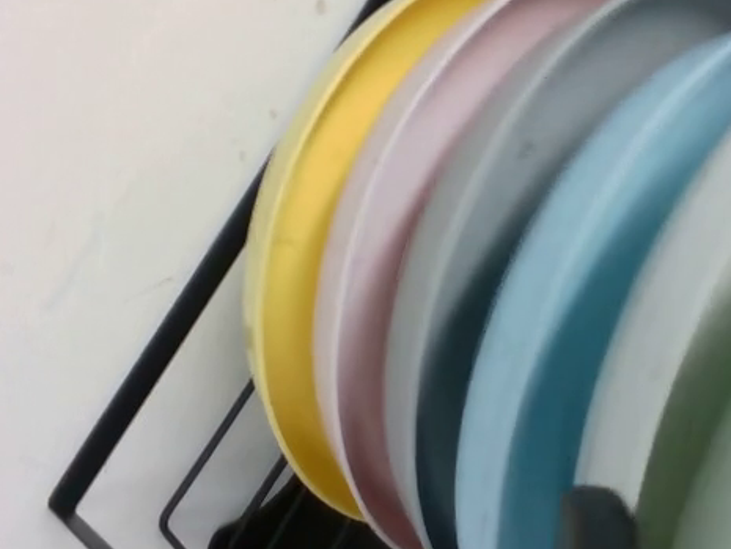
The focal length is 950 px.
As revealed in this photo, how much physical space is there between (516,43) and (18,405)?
0.755 ft

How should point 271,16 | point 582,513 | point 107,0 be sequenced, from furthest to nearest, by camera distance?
point 271,16 > point 107,0 > point 582,513

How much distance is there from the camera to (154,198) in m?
0.37

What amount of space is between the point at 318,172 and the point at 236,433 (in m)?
0.20

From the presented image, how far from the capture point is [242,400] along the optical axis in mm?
447

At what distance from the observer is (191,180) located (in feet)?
1.25

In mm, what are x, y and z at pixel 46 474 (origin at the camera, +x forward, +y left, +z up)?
(381, 126, -80)

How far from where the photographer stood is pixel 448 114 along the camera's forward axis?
10.10 inches

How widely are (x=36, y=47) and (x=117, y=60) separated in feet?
0.09

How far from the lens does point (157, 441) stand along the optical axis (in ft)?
1.39

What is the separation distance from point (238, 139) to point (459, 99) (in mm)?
152

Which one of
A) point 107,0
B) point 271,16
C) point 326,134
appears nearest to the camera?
point 326,134

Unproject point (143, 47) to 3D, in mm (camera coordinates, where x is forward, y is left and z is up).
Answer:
(350, 79, 81)

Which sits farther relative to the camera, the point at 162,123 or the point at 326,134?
the point at 162,123

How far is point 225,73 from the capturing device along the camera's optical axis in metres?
0.38

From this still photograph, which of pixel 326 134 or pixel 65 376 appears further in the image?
pixel 65 376

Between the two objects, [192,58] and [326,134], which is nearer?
[326,134]

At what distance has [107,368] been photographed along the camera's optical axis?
383 mm

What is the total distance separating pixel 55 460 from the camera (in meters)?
0.38

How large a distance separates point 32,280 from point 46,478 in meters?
0.09

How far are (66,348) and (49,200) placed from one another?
0.194ft

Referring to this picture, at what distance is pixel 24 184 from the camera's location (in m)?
0.34

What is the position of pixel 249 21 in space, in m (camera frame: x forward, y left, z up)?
(0.374, 0.044, 0.097)
